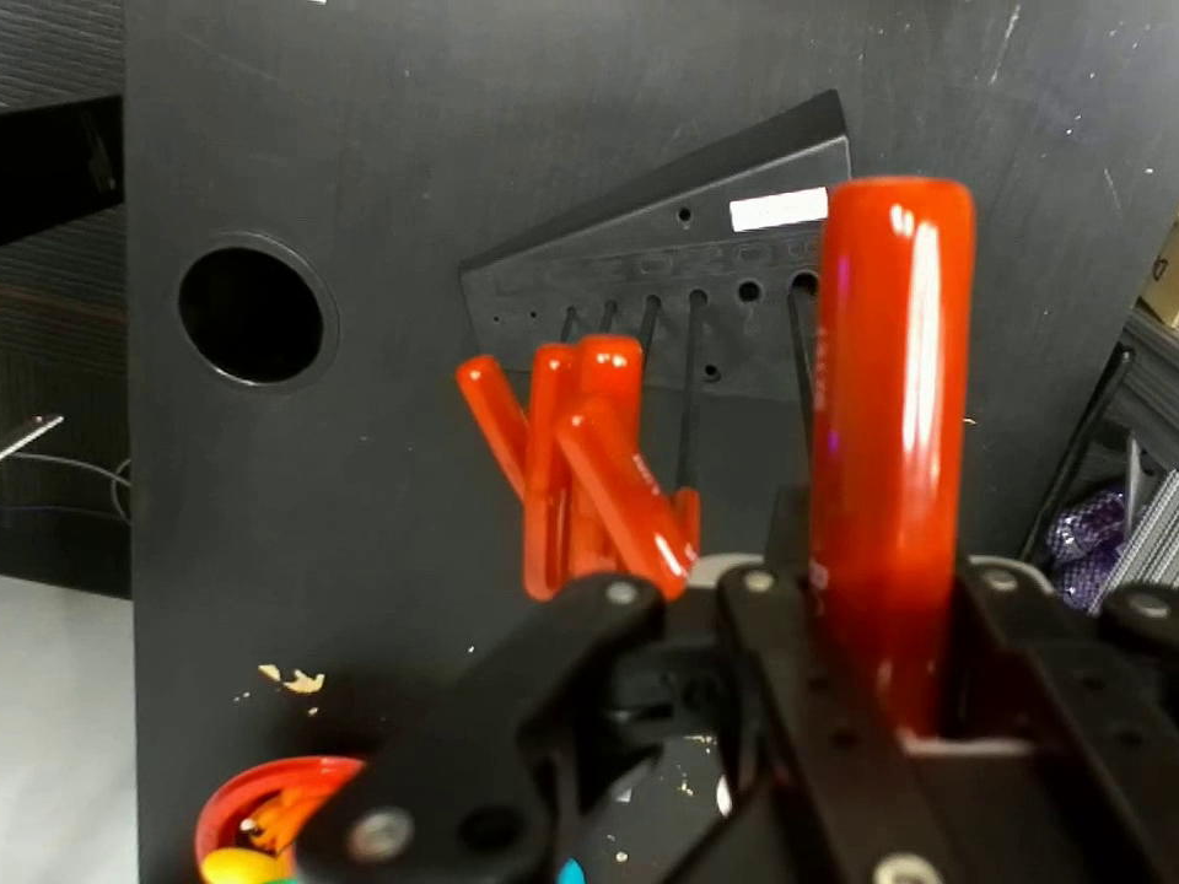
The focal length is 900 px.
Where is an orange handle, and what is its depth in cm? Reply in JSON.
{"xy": [902, 219], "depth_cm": 12.0}
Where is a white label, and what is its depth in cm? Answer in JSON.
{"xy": [760, 213], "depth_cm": 39.2}
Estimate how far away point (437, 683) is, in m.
0.564
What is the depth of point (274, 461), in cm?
49.8
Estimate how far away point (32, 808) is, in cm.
103.1
